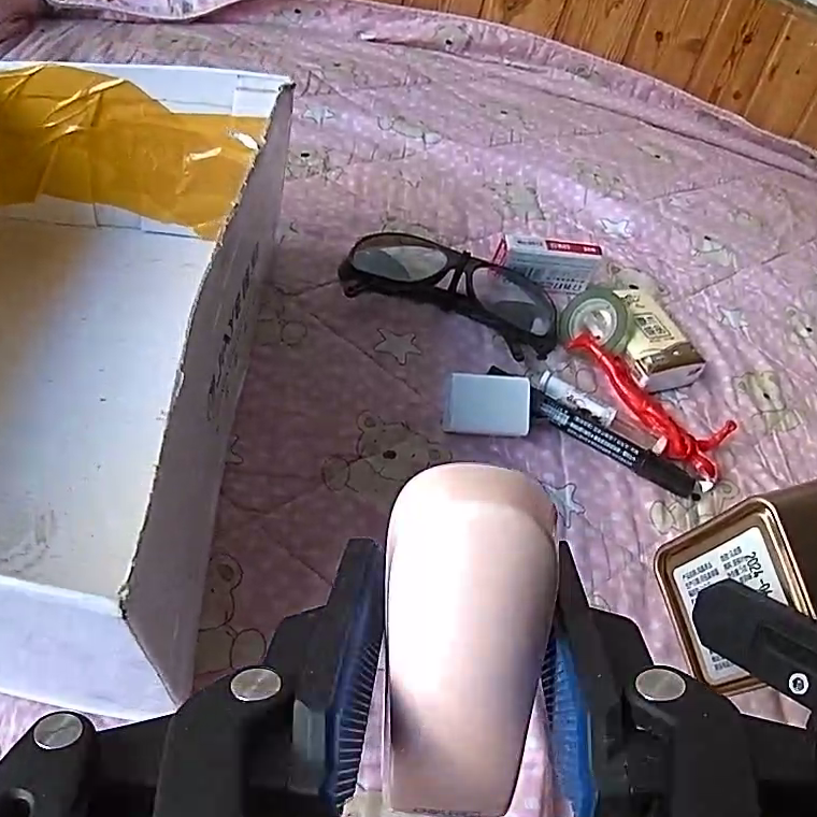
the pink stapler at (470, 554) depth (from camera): 89 mm
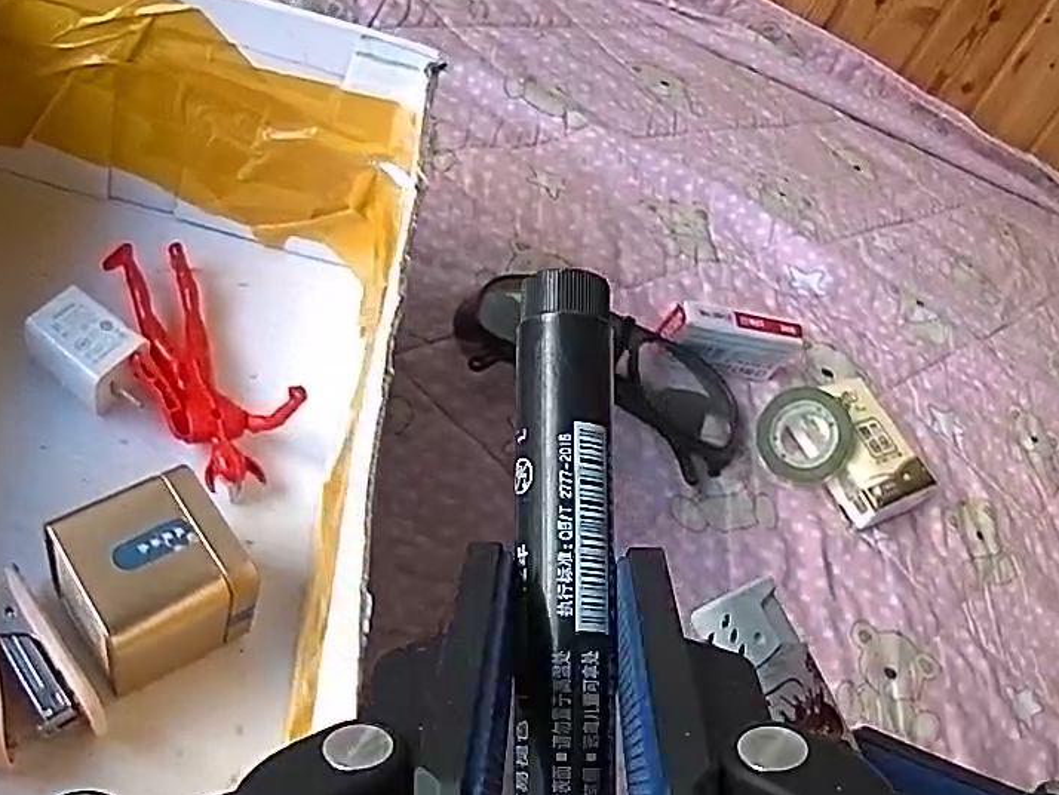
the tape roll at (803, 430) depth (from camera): 439 mm
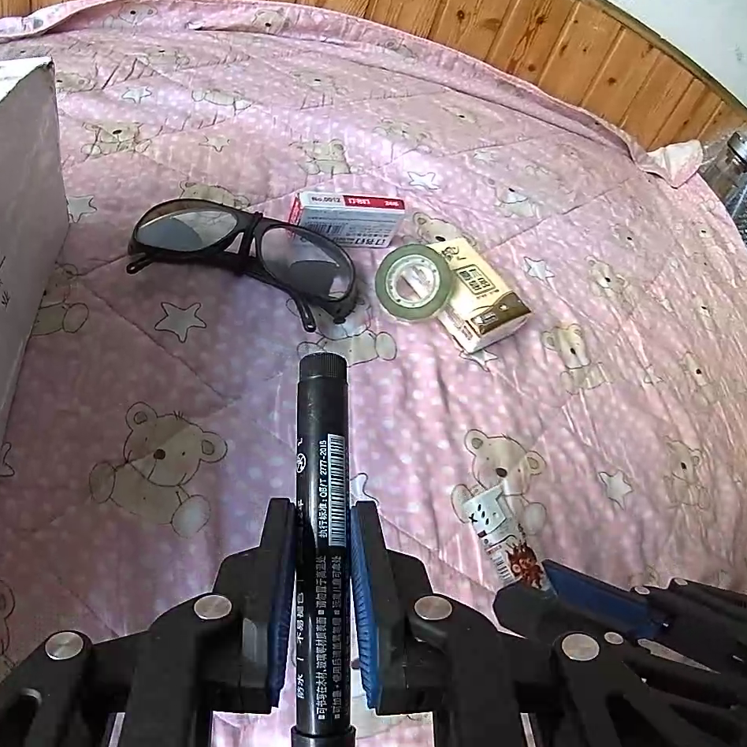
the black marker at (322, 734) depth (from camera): 93 mm
